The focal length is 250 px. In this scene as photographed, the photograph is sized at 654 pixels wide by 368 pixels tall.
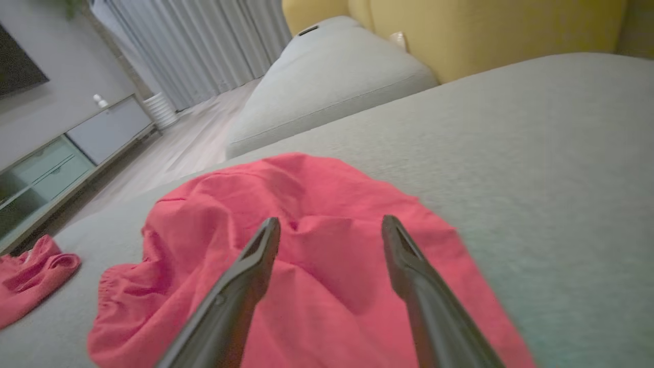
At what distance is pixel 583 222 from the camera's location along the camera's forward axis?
0.143m

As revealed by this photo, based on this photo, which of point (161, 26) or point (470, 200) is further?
point (161, 26)

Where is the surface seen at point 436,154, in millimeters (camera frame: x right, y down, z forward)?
(100, -46, 231)

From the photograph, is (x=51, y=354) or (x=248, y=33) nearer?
(x=51, y=354)

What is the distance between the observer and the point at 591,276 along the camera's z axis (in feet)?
0.406

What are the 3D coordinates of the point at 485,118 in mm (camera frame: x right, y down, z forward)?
(160, -87, 252)

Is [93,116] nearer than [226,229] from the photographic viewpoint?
No

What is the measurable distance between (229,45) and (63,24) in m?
1.676

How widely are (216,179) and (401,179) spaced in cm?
14.9

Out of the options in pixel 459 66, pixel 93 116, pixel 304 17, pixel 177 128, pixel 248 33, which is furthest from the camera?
pixel 248 33

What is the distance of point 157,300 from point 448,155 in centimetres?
25.6

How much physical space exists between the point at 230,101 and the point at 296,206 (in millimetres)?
3188

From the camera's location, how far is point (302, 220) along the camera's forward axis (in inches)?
5.84

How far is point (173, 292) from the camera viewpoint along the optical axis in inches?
6.86

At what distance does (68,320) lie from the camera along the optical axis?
240 mm

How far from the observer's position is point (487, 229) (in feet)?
0.527

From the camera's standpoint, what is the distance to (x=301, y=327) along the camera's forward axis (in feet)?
0.394

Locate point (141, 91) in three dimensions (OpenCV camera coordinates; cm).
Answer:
(-224.6, -137.1, 296.5)

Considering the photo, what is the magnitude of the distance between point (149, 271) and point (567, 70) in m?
0.479

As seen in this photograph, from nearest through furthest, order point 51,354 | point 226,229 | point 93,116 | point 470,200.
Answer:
point 226,229 → point 470,200 → point 51,354 → point 93,116

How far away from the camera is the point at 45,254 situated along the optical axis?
34.0 centimetres

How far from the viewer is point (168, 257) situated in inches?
7.32

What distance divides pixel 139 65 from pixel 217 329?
426.9 cm
